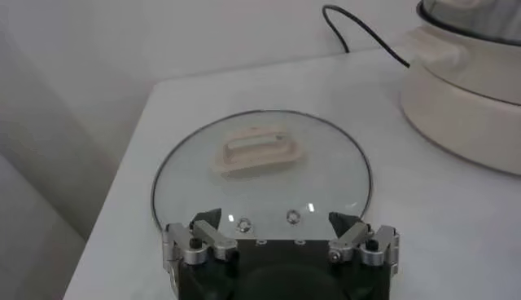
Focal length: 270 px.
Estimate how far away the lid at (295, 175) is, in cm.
35.3
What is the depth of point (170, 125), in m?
0.46
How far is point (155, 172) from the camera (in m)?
0.38
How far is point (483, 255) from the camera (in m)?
0.24
